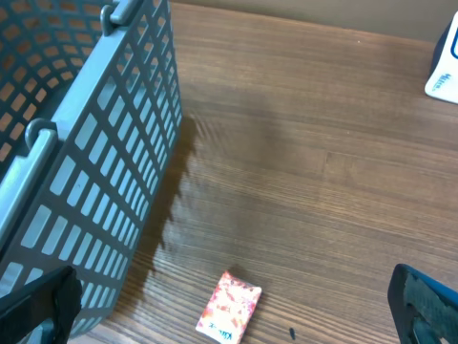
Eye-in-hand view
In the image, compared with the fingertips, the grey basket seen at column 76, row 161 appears higher.
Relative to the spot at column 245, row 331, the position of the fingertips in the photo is higher.
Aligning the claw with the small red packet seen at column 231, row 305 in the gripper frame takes 4 millimetres left and 218 millimetres down.
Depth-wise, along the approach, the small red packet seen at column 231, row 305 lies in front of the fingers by 178 millimetres.
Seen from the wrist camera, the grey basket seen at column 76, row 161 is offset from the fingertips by 110 millimetres left.
